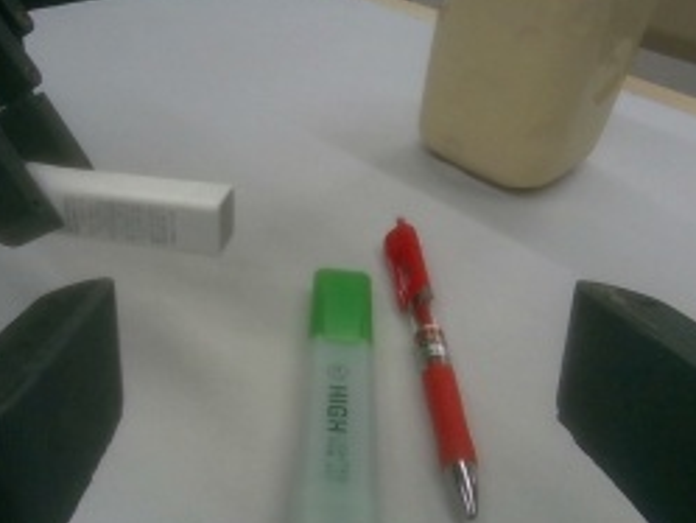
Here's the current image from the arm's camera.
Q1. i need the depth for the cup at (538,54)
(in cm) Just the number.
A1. 28.7

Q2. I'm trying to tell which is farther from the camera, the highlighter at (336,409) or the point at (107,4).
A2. point at (107,4)

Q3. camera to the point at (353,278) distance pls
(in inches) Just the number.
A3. 9.7

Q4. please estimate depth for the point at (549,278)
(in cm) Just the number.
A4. 28.5

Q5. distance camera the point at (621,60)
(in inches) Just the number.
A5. 12.3

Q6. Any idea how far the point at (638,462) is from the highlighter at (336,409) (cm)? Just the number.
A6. 11.9

